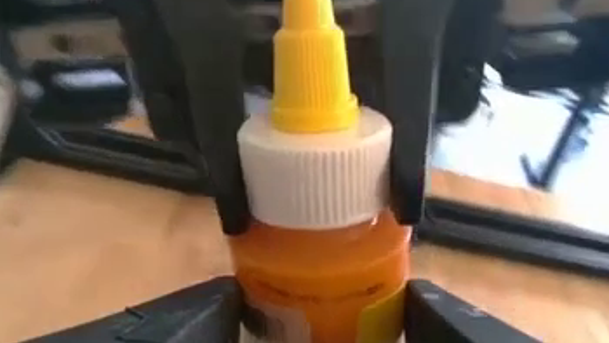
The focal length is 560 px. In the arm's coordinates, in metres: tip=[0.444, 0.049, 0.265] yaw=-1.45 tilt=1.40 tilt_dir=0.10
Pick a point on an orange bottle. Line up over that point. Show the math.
Orange bottle: pixel (321, 253)
Where the gripper would land: (329, 301)
Error right in the image ≈ -0.005 m
Error up in the image ≈ -0.009 m, after correcting for the viewing angle (in raw pixels, the point is above the landing spot)
Image right, in the arm's axes = (cos(yaw), sin(yaw)) = (cos(-1.45), sin(-1.45)) = (0.121, -0.993)
Image up, in the arm's axes = (-sin(yaw), cos(yaw)) = (0.993, 0.121)
Move = error right * image right + error up * image up = -0.005 * (0.121, -0.993) + (-0.009) * (0.993, 0.121) = (-0.010, 0.004) m
Target = tip + move = (0.444, 0.049) + (-0.010, 0.004) = (0.434, 0.053) m
Length of the move = sqrt((-0.010)^2 + 0.004^2) = 0.011 m
Lined up before moving (within 0.02 m)? 0.011 < 0.02, so yes
